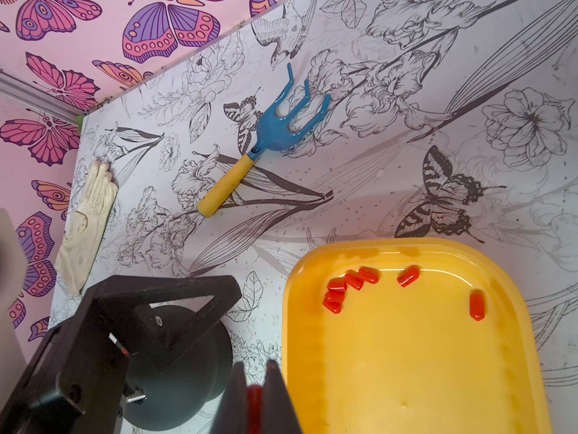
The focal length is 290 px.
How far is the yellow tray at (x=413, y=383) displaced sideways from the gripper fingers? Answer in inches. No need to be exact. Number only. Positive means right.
+5
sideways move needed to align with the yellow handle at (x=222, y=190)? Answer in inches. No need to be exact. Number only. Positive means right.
-2
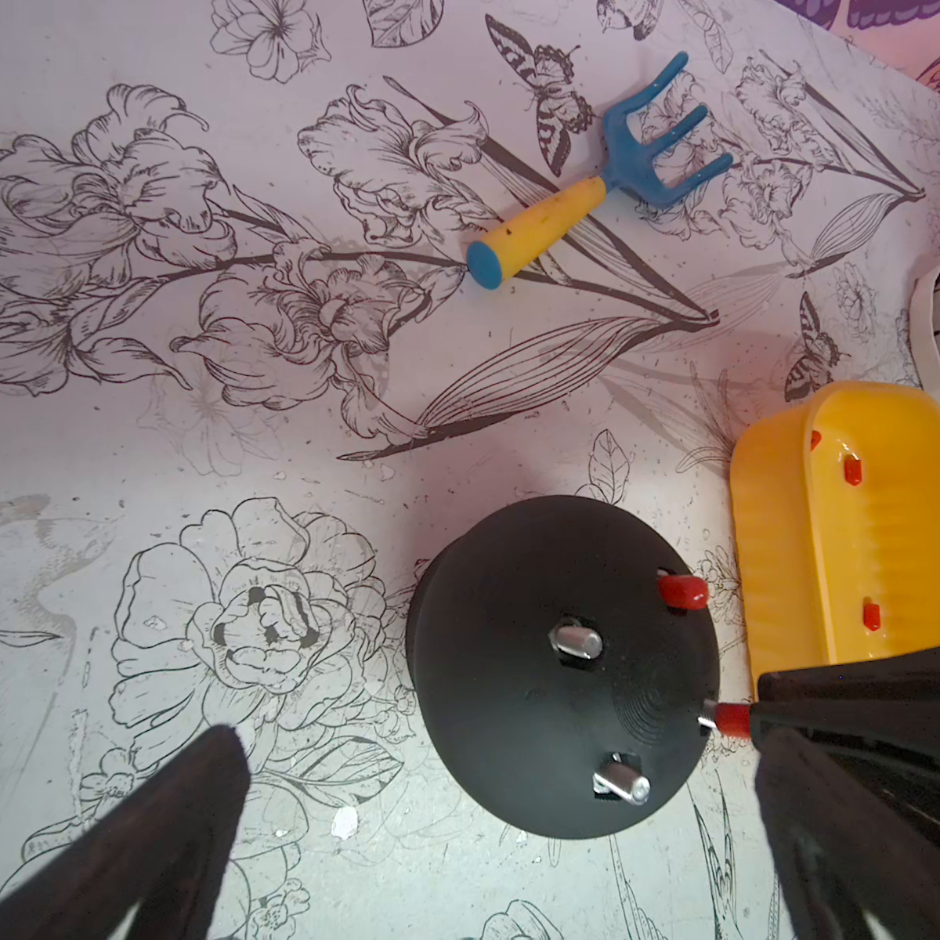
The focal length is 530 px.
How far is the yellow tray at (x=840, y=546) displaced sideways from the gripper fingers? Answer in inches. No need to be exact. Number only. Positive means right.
+10
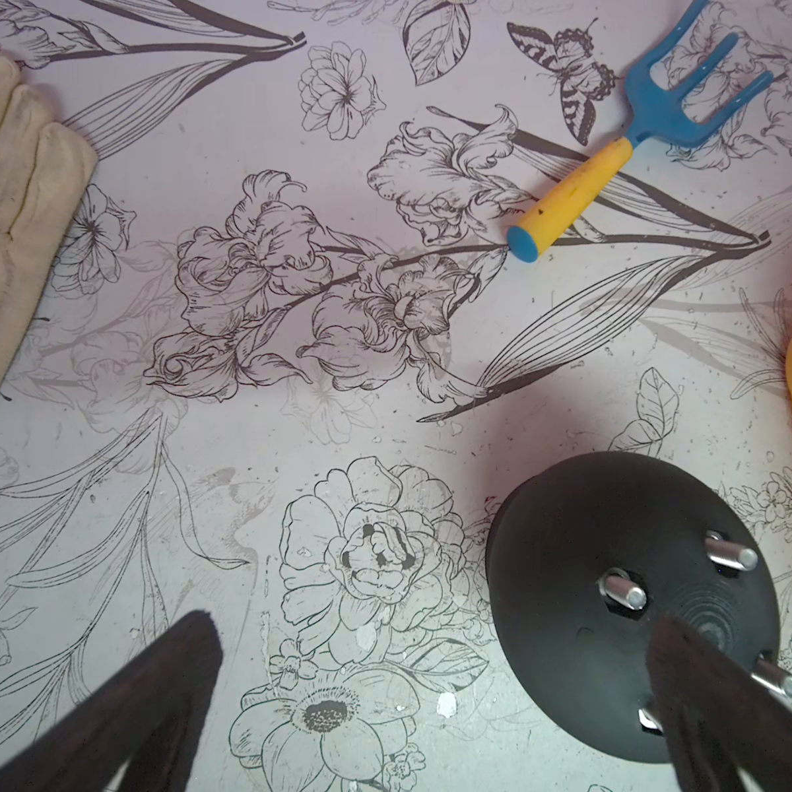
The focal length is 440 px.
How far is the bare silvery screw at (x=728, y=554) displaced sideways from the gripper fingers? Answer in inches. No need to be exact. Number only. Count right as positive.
+4
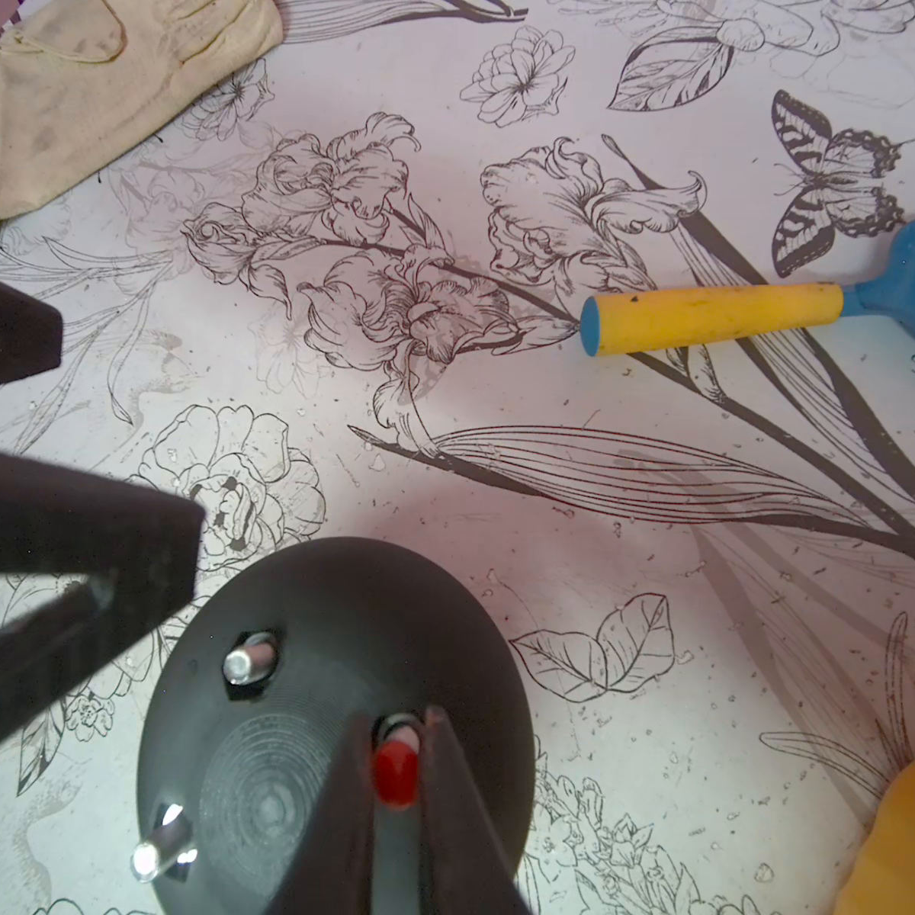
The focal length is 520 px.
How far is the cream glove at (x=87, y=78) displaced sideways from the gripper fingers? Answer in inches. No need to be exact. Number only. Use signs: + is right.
-8
